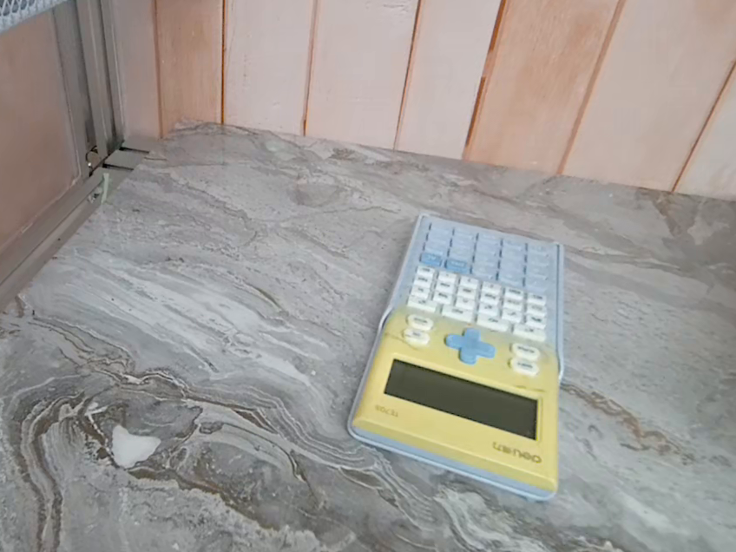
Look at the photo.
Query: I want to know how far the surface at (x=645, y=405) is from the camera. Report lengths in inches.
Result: 11 inches
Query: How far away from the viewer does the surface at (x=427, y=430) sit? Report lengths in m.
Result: 0.24 meters
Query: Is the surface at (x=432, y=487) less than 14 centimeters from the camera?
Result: Nope
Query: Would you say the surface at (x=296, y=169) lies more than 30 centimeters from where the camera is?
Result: Yep
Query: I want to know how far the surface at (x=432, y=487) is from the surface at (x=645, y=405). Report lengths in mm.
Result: 113 millimeters
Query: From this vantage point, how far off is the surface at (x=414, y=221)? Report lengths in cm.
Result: 39 centimeters
